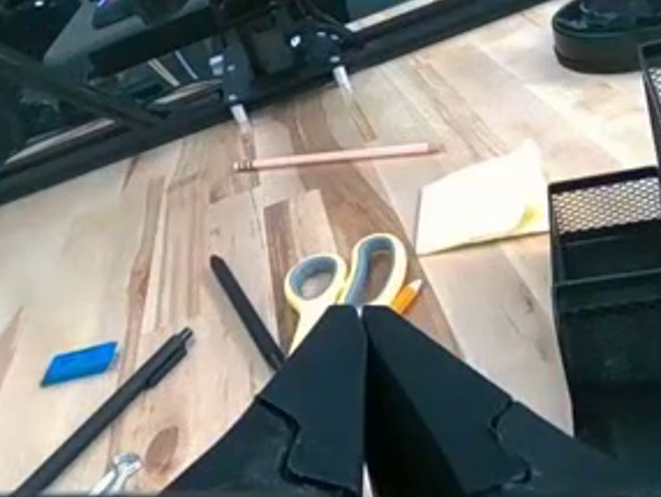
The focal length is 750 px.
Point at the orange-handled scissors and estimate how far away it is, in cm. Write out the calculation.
Position in the image: (347, 285)
Opposite edges: (292, 307), (405, 253)
Size in pixels = sqrt((405 - 292)^2 + (307 - 253)^2) = 125 px
Real size: about 7.0 cm
Depth = focal length * real size / size in pixels = 750 * 7.0 / 125 = 42.0 cm
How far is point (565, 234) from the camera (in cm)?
37.9
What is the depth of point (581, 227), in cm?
37.5
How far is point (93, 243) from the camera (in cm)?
60.4
